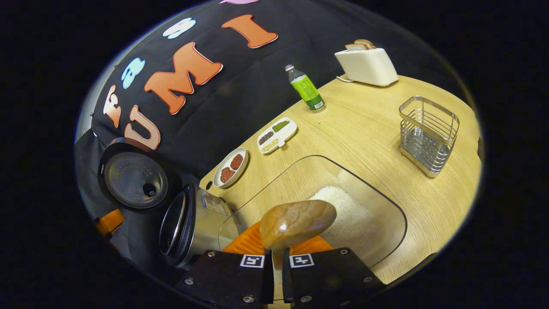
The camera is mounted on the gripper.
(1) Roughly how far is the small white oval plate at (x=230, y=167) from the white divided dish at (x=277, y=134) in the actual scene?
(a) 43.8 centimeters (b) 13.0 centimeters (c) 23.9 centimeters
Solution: (c) 23.9 centimeters
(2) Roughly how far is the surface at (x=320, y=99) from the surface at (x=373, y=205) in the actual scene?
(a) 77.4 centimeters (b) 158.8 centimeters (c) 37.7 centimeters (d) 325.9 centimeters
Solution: (c) 37.7 centimeters
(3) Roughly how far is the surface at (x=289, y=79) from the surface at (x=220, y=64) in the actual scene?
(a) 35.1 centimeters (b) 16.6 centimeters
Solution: (a) 35.1 centimeters
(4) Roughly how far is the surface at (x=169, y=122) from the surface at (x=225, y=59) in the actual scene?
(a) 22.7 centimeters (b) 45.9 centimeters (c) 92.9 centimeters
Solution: (b) 45.9 centimeters
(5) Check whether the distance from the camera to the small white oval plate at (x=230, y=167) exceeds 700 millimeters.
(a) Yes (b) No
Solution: (b) No
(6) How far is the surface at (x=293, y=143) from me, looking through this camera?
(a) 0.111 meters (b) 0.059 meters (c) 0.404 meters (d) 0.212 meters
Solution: (c) 0.404 meters
